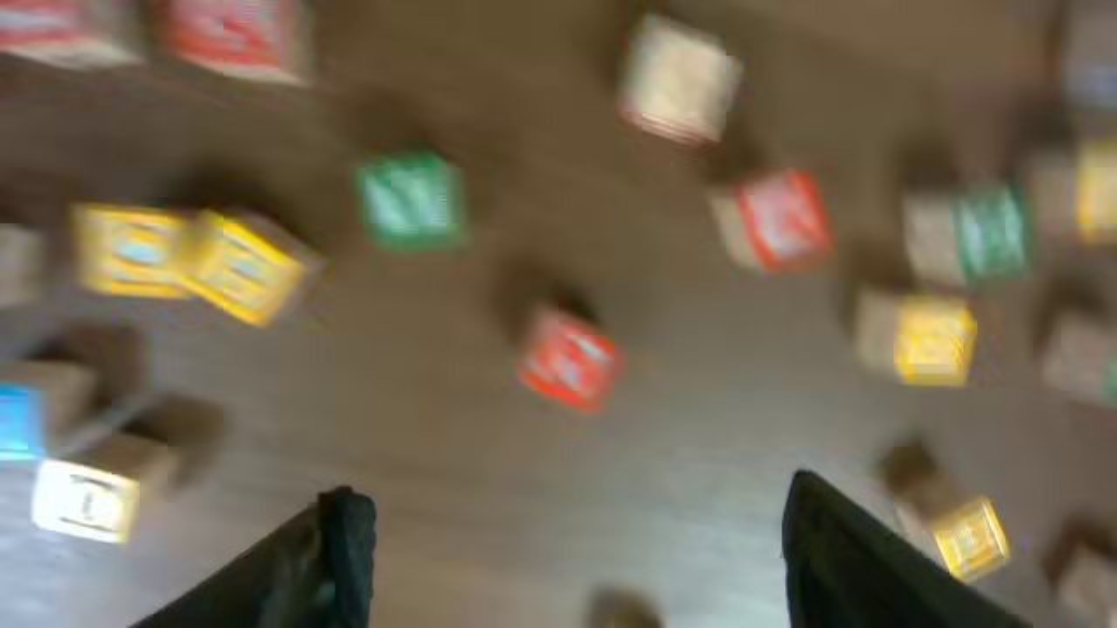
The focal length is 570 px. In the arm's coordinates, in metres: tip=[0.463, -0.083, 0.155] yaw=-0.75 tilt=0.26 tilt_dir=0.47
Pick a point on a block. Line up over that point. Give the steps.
Block: pixel (685, 75)
Going straight down, the gripper lands at: (525, 314)
Error right in the picture ≈ 0.059 m
Error up in the picture ≈ 0.098 m
Picture right, in the arm's axes = (cos(yaw), sin(yaw)) = (cos(-0.75), sin(-0.75)) = (0.732, -0.682)
Picture up, in the arm's axes = (-sin(yaw), cos(yaw)) = (0.682, 0.732)
Move = error right × picture right + error up × picture up = 0.059 × (0.732, -0.682) + 0.098 × (0.682, 0.732) = (0.110, 0.031) m
Goal = tip + move = (0.463, -0.083) + (0.110, 0.031) = (0.573, -0.052) m
Length of the move = √(0.110² + 0.031²) = 0.114 m
Lined up before the move (within 0.02 m)? 0.114 ≥ 0.02, so no
